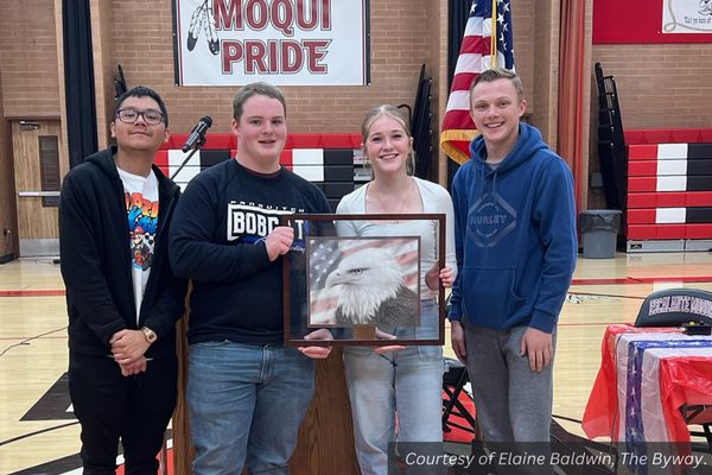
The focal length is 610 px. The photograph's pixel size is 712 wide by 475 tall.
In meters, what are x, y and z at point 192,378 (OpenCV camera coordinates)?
(-0.51, 0.44, 1.89)

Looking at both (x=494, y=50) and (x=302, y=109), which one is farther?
(x=302, y=109)

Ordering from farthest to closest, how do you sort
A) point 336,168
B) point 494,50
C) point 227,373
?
point 336,168
point 494,50
point 227,373

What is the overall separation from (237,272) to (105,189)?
0.51m

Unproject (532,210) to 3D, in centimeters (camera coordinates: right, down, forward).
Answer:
(57, -9, 197)

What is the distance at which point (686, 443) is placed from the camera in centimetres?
221

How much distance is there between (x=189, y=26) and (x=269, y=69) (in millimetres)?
1419

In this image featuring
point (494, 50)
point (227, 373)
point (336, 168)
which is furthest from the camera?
point (336, 168)

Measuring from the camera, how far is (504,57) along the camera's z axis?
345 cm

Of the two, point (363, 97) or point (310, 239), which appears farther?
point (363, 97)

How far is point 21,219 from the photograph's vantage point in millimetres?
10281

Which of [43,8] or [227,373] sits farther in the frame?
[43,8]

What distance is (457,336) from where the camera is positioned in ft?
7.17

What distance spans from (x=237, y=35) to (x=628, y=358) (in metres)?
8.58

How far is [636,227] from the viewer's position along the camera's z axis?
9938 mm

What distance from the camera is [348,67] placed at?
995cm

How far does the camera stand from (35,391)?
4.00 m

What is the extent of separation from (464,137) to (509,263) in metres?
1.43

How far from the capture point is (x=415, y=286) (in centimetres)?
190

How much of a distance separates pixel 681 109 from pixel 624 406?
9504 millimetres

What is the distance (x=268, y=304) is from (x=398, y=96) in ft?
28.6

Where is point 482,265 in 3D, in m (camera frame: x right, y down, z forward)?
(0.43, 0.09, 2.05)

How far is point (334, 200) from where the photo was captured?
948 centimetres
